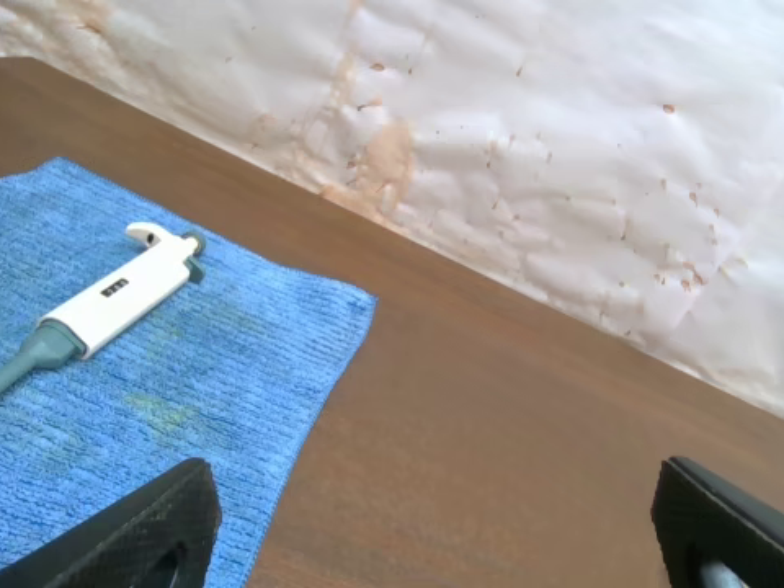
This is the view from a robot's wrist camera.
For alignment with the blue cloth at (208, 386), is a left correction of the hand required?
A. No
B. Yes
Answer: B.
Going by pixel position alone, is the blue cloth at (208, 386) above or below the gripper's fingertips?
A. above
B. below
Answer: A.
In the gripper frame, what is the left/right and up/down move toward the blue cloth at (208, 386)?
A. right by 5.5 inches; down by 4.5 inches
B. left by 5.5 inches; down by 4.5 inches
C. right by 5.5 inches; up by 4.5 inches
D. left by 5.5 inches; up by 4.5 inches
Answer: B.
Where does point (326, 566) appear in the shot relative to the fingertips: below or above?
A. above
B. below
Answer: B.
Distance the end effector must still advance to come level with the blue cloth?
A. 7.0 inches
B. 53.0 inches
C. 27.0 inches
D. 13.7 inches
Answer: A.
